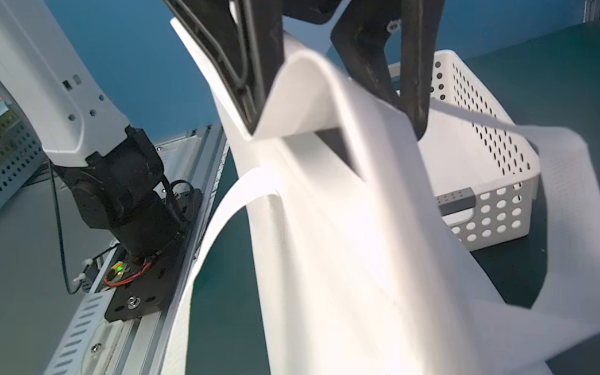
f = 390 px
[INFO] point (530, 113) to point (496, 225) depth separation (inches): 6.9
[INFO] point (584, 100) to point (486, 94) depth separation (inches): 2.6
[INFO] point (122, 154) depth (from camera) (inches): 18.1
[INFO] point (108, 178) camera distance (inches): 17.7
[INFO] point (117, 127) distance from lens (inches): 17.8
[INFO] distance between point (486, 94) and point (584, 100) (inches): 7.8
[INFO] spatial distance point (108, 178) to point (117, 127) (inches): 2.0
